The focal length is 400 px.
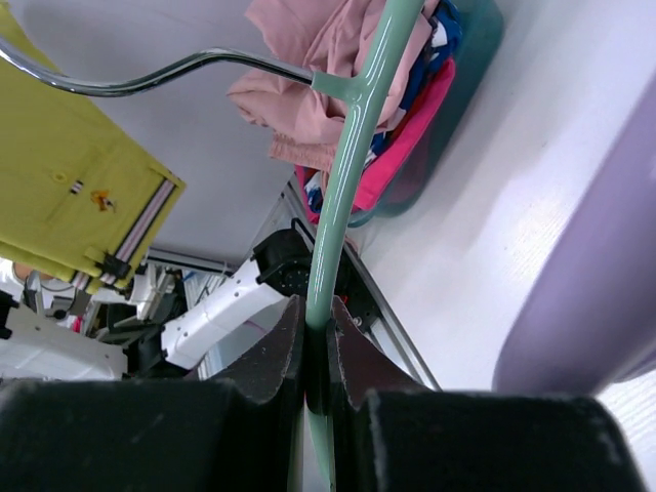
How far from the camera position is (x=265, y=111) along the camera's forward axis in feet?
1.713

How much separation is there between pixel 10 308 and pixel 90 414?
1.882ft

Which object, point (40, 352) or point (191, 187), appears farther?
point (191, 187)

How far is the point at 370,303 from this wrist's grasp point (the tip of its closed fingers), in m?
0.441

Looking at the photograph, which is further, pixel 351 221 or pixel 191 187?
pixel 191 187

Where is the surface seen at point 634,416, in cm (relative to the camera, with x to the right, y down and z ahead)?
(24.7, 13.4, 31.9)

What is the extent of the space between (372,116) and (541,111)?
0.428 metres

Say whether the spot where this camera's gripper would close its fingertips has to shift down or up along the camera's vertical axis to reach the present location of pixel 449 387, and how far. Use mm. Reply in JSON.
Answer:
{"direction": "down", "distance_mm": 139}

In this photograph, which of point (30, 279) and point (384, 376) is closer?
point (384, 376)

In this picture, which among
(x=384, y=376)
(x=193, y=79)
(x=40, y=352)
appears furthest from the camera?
(x=193, y=79)

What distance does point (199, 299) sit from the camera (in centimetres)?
113.2

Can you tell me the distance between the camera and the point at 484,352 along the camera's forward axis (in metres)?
0.434

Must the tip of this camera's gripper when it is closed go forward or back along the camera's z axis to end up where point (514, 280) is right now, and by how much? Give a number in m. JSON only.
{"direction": "forward", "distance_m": 0.274}

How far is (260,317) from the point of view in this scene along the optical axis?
0.835 metres

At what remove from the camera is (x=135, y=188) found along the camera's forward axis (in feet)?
1.590

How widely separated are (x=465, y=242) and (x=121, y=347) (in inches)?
20.54

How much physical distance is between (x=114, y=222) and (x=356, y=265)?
34.2cm

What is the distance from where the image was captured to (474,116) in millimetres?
507

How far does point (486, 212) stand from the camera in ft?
1.529

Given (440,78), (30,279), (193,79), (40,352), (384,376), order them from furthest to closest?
(30,279) > (193,79) > (40,352) > (440,78) > (384,376)

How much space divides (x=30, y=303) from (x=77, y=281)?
39.7 centimetres

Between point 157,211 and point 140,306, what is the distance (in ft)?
3.603

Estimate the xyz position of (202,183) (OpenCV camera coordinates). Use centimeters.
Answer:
(-24.7, -12.9, 79.0)

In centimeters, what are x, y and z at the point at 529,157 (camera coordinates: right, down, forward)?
(22.1, -10.1, 43.7)

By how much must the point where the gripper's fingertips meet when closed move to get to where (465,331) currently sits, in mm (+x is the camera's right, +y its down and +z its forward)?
(161, 74, 308)

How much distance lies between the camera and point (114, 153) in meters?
0.462

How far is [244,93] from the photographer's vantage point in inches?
21.61
